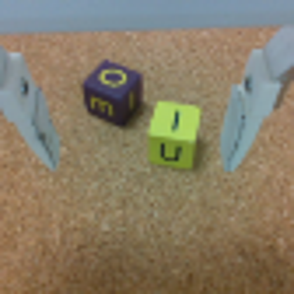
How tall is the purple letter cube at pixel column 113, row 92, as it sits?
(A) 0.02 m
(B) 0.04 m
B

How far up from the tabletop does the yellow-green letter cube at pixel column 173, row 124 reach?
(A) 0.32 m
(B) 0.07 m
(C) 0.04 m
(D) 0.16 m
C

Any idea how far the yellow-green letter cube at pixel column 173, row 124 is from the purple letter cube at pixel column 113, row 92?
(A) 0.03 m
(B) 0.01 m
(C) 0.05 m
C

